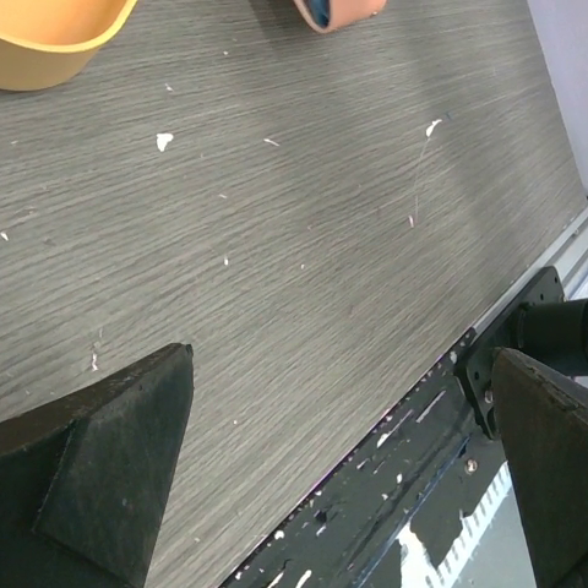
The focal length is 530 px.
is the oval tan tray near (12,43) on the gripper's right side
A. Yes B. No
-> B. No
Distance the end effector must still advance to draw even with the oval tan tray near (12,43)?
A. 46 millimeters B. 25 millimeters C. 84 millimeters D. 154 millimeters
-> C. 84 millimeters
